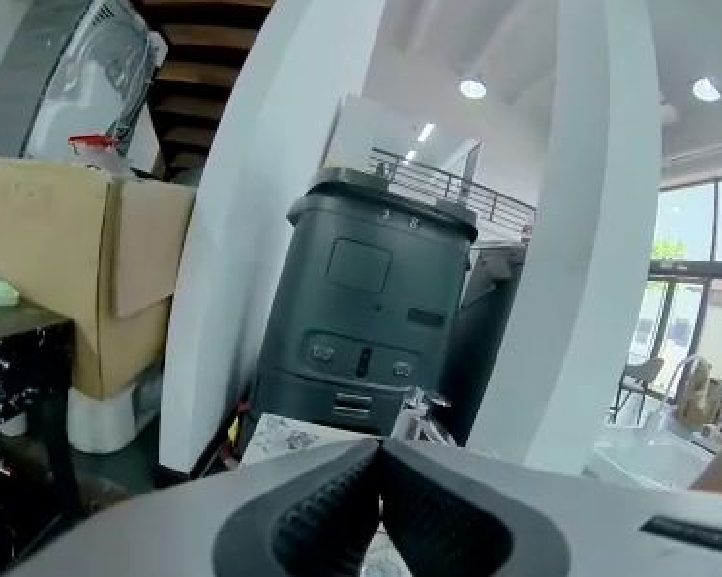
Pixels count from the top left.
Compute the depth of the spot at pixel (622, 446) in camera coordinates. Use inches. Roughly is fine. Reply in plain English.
Along the camera's viewing axis, the spot at pixel (622, 446) is 25 in out.
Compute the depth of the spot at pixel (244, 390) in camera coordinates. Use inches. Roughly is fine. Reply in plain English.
Along the camera's viewing axis, the spot at pixel (244, 390) is 46 in out.
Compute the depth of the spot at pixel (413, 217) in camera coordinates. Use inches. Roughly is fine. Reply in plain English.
Along the camera's viewing axis, the spot at pixel (413, 217) is 30 in out.
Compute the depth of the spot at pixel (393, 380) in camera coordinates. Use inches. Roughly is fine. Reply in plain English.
Along the camera's viewing axis, the spot at pixel (393, 380) is 31 in out.
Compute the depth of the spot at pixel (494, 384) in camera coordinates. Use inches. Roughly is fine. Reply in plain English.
Along the camera's viewing axis, the spot at pixel (494, 384) is 28 in out.
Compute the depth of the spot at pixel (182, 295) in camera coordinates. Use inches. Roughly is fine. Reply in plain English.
Along the camera's viewing axis, the spot at pixel (182, 295) is 26 in out.
